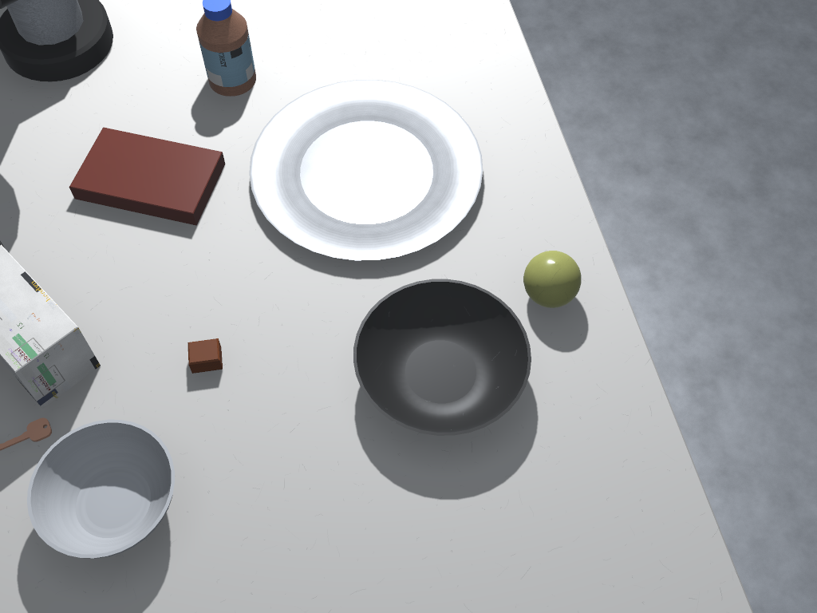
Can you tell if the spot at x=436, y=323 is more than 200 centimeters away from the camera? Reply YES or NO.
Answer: NO.
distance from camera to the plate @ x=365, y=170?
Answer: About 102.8 centimeters.
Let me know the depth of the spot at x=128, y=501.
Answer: Depth: 82.9 centimeters.
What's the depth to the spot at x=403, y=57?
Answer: Roughly 112.4 centimeters from the viewpoint.
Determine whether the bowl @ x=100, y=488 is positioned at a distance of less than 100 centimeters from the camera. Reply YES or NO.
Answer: YES.
